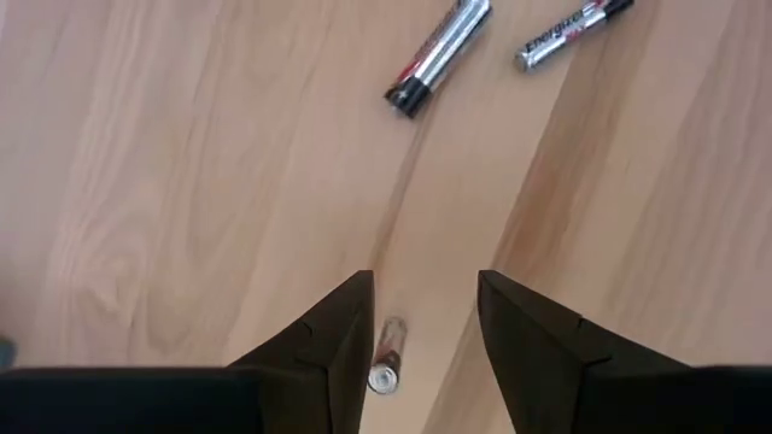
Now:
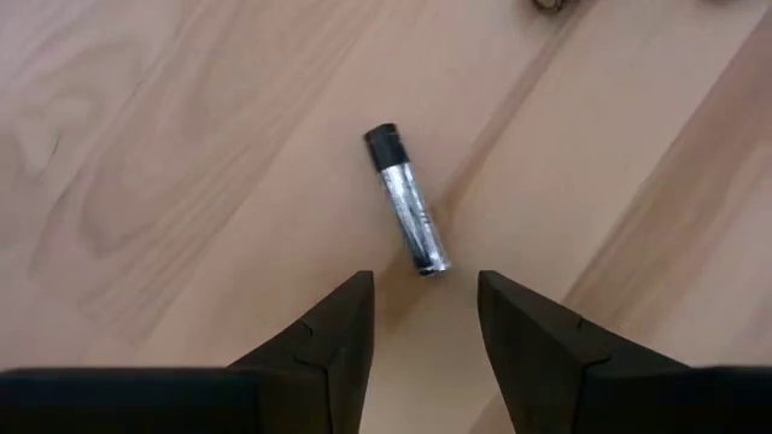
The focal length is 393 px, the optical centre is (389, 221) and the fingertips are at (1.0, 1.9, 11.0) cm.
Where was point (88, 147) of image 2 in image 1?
[137, 287]
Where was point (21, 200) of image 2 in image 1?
[109, 330]
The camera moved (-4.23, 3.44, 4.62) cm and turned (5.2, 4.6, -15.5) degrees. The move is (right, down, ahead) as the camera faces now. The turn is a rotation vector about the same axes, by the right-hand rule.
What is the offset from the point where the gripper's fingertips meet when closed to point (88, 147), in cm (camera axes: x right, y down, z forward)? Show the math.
Match in image 1: (137, 287)
Lens distortion: small
With the camera's turn undone = (137, 287) rotated by (-5.2, -4.6, 15.5) degrees = (73, 249)
Disparity in y = 249 − 147 = 102 px
Pixels from centre = 249 − 221 = 28 px
Depth = (focal length × move down − pixels from centre × move ahead) / disparity = (393 × 3.44 − 28 × 4.62) / 102 = (1351.92 − 129.36) / 102 = 1222.56 / 102 = 12.0 cm
Right of the camera = (x − centre x) × depth / focal length = (88 − 389) × 12.0 / 393 = -9.2 cm
Down from the camera = (y − centre y) × depth / focal length = (147 − 221) × 12.0 / 393 = -2.3 cm
Offset = (right, down, depth) − fingertips = (-9.2, -2.3, 12.0) − (1.0, 1.9, 11.0) = (-10.2, -4.2, 1.0) cm
Is that point where the fingertips would close? no
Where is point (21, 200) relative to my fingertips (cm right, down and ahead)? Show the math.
Match in image 1: (109, 330)
Lens distortion: small
With the camera's turn undone = (109, 330) rotated by (-5.2, -4.6, 15.5) degrees = (25, 286)
Disparity in y = 286 − 200 = 86 px
Pixels from centre = 286 − 221 = 65 px
Depth = (focal length × move down − pixels from centre × move ahead) / disparity = (393 × 3.44 − 65 × 4.62) / 86 = (1351.92 − 300.3) / 86 = 1051.62 / 86 = 12.2 cm
Right of the camera ≈ -11.6 cm
Down from the camera ≈ -0.7 cm
Offset = (right, down, depth) − fingertips = (-11.6, -0.7, 12.2) − (1.0, 1.9, 11.0) = (-12.6, -2.6, 1.2) cm
Is that point where the fingertips would close? no
